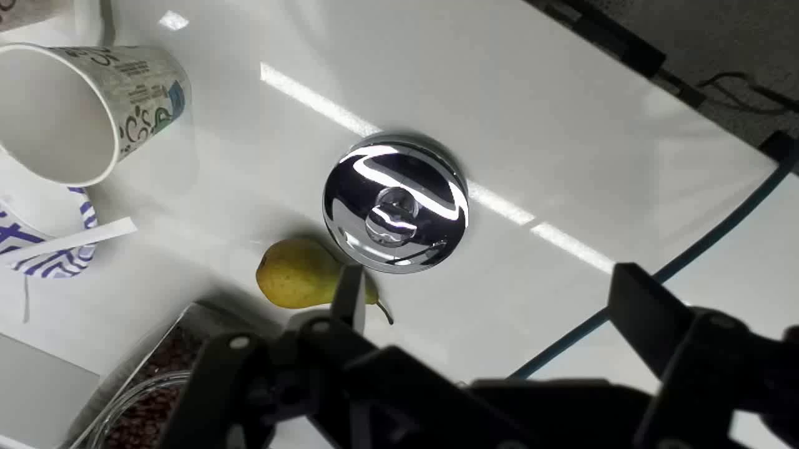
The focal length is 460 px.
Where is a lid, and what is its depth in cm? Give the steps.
Position in the image: (395, 188)
Edges: (324, 203), (467, 203)
Size in the image = 467 − 324 = 143 px
Physical size ≈ 12.4 cm
Depth = focal length × physical size ÷ size in the image = 460 × 12.4 ÷ 143 = 39.9 cm
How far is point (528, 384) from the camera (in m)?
0.098
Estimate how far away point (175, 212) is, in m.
0.444
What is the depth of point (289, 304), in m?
0.412
